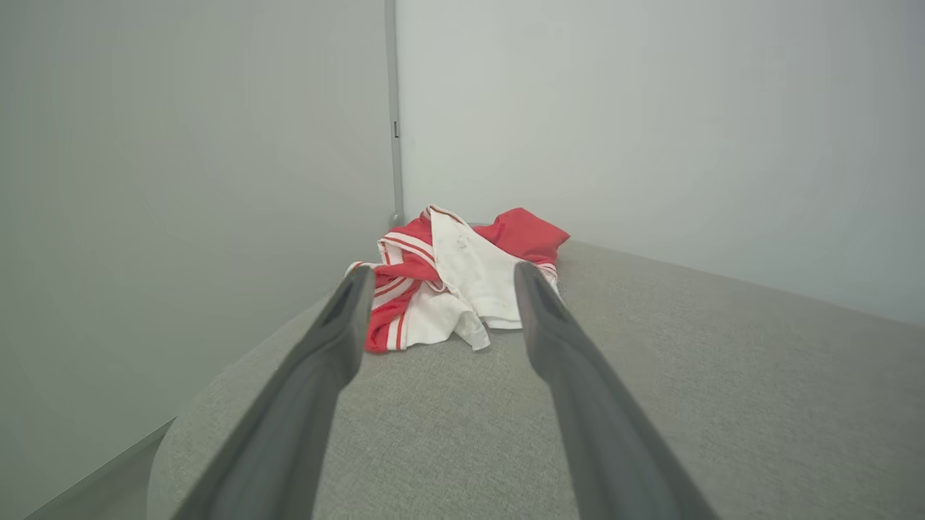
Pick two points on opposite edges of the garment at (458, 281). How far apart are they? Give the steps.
Real span ≈ 12.4 cm
Endpoints: (457, 215), (460, 336)
Span in pixels = √((460 - 457)² + (336 - 215)²) = 121 px
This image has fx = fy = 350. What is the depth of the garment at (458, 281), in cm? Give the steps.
Distance = focal length × real span / span in pixels = 350 × 12.4 / 121 = 35.9 cm
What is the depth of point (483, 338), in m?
0.309
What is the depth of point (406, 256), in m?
0.367
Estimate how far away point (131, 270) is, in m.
0.454
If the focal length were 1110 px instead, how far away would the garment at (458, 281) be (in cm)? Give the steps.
Distance = focal length × real span / span in pixels = 1110 × 12.4 / 121 = 113.8 cm
